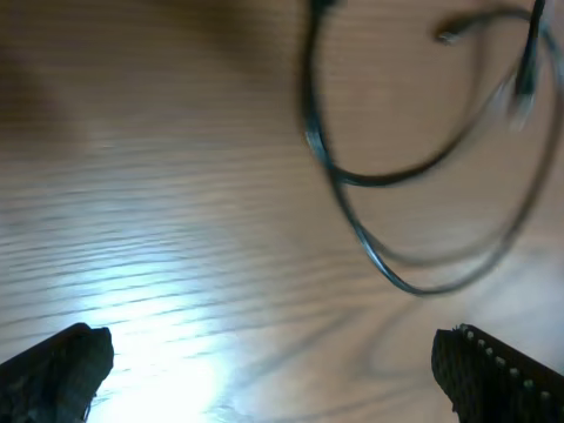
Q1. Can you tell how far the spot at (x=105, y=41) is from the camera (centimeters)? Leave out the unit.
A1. 14.1

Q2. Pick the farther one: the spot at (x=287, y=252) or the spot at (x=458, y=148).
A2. spot at (x=458, y=148)

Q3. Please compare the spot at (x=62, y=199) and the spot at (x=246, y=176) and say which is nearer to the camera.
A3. spot at (x=62, y=199)

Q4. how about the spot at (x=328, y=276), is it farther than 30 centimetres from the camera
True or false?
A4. false

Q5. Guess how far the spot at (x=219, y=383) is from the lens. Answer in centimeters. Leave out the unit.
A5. 20.3

